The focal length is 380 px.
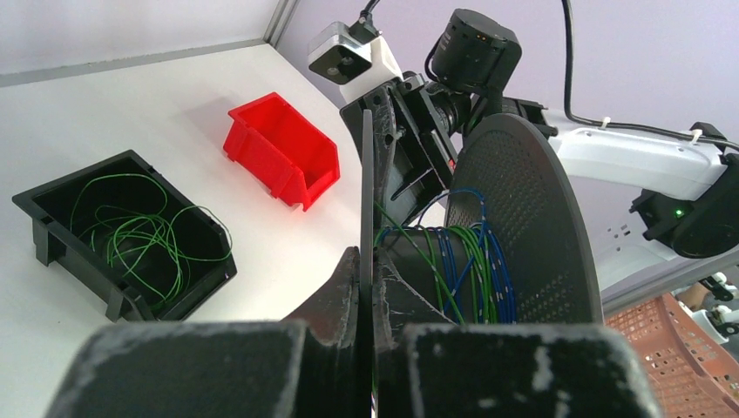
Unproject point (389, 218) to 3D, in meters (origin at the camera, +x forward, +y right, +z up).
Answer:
(0.277, 0.013, -0.006)

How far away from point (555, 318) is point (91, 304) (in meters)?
0.441

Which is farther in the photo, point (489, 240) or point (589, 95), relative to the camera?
point (589, 95)

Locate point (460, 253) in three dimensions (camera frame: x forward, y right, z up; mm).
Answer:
(178, 42, -21)

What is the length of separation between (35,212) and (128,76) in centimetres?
34.4

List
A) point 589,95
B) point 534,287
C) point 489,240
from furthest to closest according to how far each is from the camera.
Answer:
point 589,95 > point 489,240 > point 534,287

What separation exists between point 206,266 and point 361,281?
396mm

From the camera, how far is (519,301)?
14.6 centimetres

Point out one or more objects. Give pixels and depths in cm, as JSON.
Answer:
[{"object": "black tray", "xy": [83, 266], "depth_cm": 36.1}]

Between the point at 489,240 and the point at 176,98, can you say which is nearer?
the point at 489,240

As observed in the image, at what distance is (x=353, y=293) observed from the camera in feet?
0.315

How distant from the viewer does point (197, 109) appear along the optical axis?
62.7 centimetres

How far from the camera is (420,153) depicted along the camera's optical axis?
309mm

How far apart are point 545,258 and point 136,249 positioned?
1.354 feet

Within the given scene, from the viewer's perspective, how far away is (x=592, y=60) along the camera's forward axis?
685 mm

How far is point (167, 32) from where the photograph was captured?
25.47 inches

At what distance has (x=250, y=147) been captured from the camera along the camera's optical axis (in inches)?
22.63

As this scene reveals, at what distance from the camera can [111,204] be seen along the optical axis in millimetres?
432
